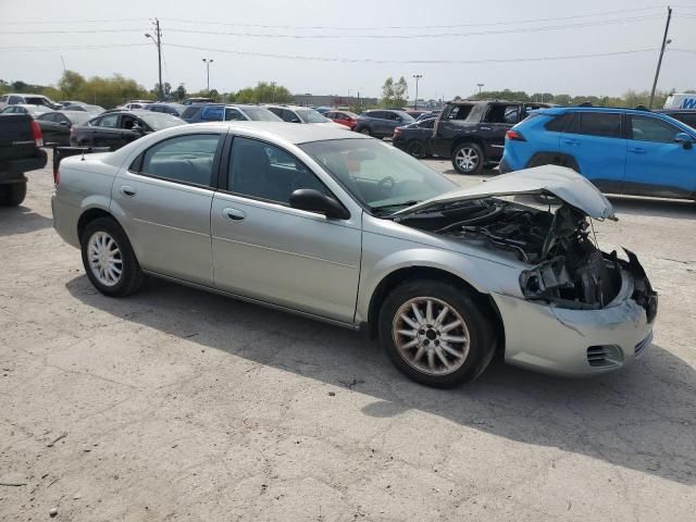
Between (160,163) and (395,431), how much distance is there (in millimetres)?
2965

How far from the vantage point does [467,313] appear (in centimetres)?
346

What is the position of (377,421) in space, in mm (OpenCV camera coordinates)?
(172, 920, 3336)

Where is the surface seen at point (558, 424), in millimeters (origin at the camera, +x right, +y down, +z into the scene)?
(1220, 949, 3371)

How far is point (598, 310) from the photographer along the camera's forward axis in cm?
344

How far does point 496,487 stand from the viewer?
2793mm

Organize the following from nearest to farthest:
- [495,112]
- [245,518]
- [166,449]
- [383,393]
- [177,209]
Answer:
[245,518]
[166,449]
[383,393]
[177,209]
[495,112]

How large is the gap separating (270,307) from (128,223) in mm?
1509

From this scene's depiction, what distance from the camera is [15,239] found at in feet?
23.8

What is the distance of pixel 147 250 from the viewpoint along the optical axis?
4.79 m

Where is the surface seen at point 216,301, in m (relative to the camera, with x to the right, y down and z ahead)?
(-1.17, 0.36, 5.19)

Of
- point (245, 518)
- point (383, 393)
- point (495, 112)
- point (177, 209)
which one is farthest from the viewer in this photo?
point (495, 112)

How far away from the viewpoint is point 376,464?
294 centimetres

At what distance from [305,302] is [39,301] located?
261 centimetres

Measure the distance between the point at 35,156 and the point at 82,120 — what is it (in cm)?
1366

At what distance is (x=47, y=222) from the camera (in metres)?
8.28

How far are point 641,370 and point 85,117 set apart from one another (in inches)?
845

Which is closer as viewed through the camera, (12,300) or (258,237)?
(258,237)

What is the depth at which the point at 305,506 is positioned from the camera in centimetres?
263

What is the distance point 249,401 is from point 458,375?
50.6 inches

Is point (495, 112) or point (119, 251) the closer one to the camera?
point (119, 251)

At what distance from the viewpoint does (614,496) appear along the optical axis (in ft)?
8.98

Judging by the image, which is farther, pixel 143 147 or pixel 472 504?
pixel 143 147
